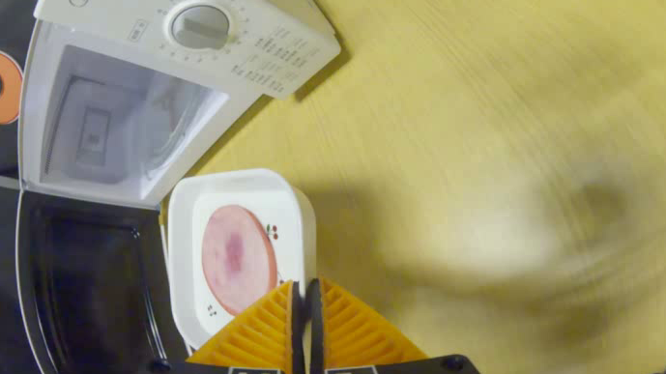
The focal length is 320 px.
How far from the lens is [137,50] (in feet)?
0.577

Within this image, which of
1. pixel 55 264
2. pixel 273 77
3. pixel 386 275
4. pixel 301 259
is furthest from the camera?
pixel 55 264

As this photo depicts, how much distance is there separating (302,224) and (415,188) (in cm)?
9.4

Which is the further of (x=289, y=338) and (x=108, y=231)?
(x=108, y=231)

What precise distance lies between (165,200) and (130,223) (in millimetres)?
73

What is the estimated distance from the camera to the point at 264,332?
102mm

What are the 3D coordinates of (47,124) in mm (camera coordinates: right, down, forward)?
(-287, -65, 209)

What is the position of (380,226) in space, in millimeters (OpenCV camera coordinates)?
(34, 32, 219)

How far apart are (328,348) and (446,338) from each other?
0.405 ft

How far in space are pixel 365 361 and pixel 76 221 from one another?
1.447ft

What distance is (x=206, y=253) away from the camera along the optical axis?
0.696ft

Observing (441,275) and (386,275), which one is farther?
(386,275)

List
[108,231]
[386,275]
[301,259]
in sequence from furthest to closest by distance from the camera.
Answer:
[108,231]
[386,275]
[301,259]

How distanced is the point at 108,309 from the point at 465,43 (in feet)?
1.756

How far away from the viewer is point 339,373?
0.071 m

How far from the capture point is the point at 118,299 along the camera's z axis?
0.343m

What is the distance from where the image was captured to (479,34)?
17.9 cm

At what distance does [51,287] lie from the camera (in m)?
0.260

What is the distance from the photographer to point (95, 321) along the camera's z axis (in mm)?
296

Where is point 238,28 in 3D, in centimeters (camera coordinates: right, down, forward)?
(-6.3, -12.4, 18.2)

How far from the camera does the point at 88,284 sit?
1.028 ft

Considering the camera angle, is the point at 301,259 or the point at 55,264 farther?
the point at 55,264

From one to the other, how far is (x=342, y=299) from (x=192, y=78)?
0.759ft
